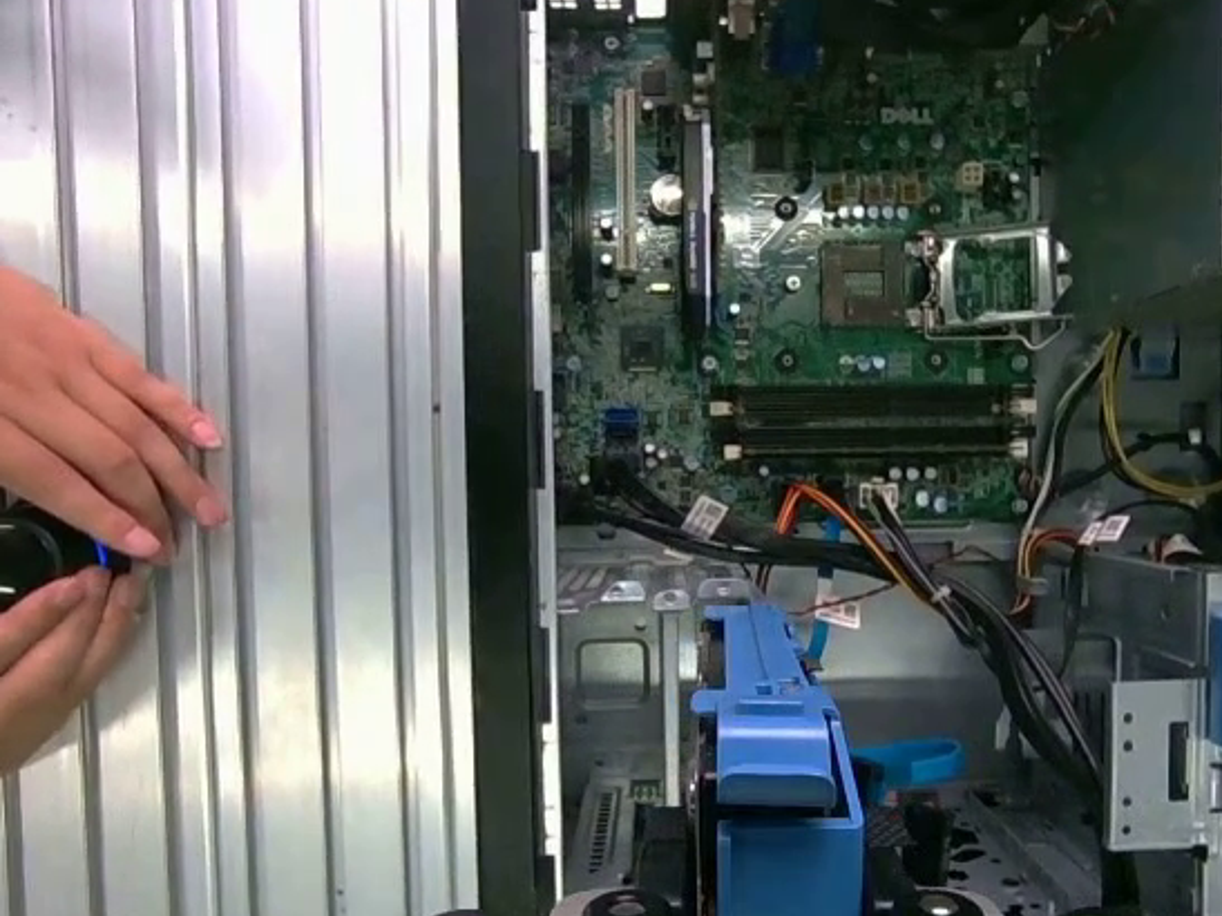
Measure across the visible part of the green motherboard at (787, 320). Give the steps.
True span ≈ 20.5 cm
Endpoints: (782, 488), (796, 73)
Span in pixels = √((796 − 782)² + (488 − 73)²) = 415 px
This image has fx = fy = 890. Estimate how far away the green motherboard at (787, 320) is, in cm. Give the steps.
Depth = focal length × true span / span in pixels = 890 × 20.5 / 415 = 44.0 cm
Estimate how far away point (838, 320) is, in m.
0.439
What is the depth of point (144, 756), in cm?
44.9
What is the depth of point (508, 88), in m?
0.274
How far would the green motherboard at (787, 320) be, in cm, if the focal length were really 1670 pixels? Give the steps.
Depth = focal length × true span / span in pixels = 1670 × 20.5 / 415 = 82.5 cm
